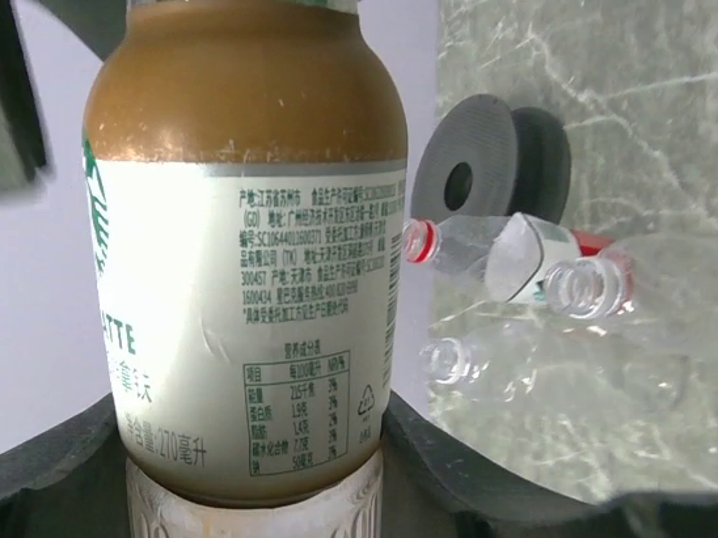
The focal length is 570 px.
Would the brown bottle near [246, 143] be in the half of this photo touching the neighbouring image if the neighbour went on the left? Yes
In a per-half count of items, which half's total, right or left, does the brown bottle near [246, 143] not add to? Right
